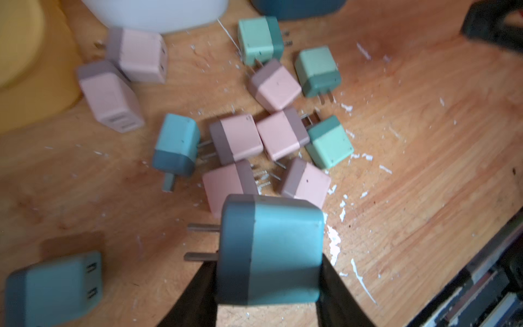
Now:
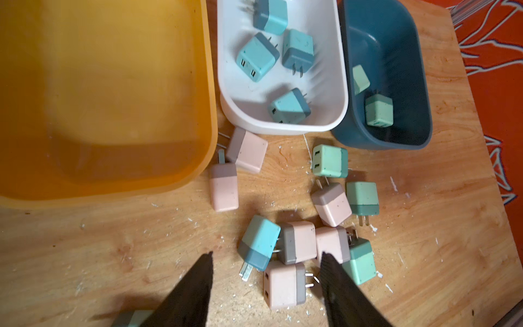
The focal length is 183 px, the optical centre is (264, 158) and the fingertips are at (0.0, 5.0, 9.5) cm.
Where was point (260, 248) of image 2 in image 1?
[167, 146]
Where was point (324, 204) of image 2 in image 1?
[258, 86]
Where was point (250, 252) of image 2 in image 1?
[156, 154]
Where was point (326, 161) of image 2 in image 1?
[248, 37]
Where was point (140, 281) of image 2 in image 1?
[55, 230]
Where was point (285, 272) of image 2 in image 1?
[221, 172]
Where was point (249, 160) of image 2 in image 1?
[140, 59]
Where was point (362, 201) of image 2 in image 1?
[313, 71]
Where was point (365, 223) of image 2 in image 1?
[329, 99]
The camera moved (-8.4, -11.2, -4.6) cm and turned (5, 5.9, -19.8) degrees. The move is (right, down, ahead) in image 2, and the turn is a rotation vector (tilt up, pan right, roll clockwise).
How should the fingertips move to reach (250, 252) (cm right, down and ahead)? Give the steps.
Same point in image 1: (156, 154)
Lens distortion: small
With the camera's turn undone = (156, 154) rotated by (-5, -5.9, 19.8) degrees = (136, 128)
Parallax in y = 128 - 252 = -124 px
Pixels from centre = 128 - 158 = -30 px
Depth = (focal length * move down - pixels from centre * move ahead) / parallax = (183 * (-11.2) - (-30) * (-4.6)) / (-124) = (-2049.6 - 138) / (-124) = -2187.6 / (-124) = 17.6 cm
Right of the camera ~ -1.3 cm
Down from the camera ~ 8.6 cm
Offset = (right, down, depth) - fingertips = (-1.3, 8.6, 17.6) - (0.0, 5.0, 9.5) = (-1.3, 3.6, 8.1) cm
Between the fingers? no
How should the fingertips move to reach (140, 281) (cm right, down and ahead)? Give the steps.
Same point in image 1: (55, 230)
Lens distortion: small
With the camera's turn undone = (55, 230) rotated by (-5, -5.9, 19.8) degrees = (-18, 168)
Parallax in x = -18 - 140 = -158 px
Pixels from centre = -18 - 264 = -282 px
Depth = (focal length * move right - pixels from centre * move ahead) / parallax = (183 * (-8.4) - (-282) * (-4.6)) / (-158) = (-1537.2 - 1297.2) / (-158) = -2834.4 / (-158) = 17.9 cm
Right of the camera ~ -12.1 cm
Down from the camera ~ 11.3 cm
Offset = (right, down, depth) - fingertips = (-12.1, 11.3, 17.9) - (0.0, 5.0, 9.5) = (-12.1, 6.3, 8.4) cm
Between the fingers? no
